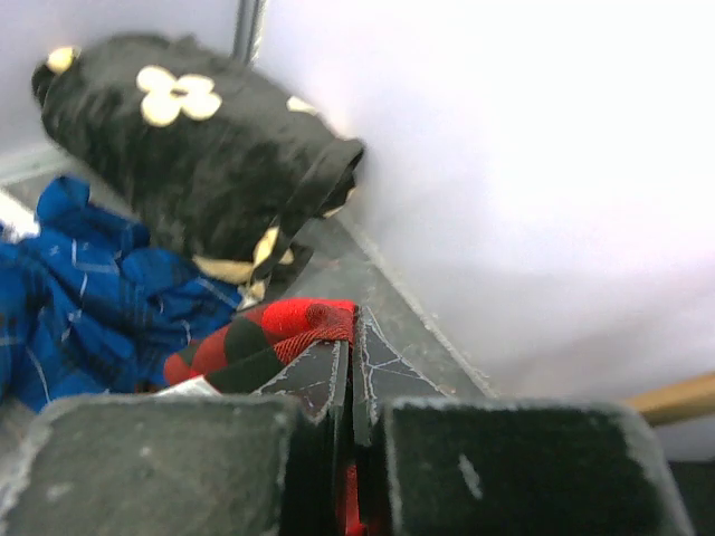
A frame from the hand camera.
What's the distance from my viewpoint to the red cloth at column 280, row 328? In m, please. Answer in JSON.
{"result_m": 0.155}

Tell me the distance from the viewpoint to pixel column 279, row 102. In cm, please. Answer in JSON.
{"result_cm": 60.0}

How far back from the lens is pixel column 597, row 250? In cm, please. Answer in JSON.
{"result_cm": 47.2}

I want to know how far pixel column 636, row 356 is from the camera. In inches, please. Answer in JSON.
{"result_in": 19.3}

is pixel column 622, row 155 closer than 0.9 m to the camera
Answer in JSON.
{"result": true}

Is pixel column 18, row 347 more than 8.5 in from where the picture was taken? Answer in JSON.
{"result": true}

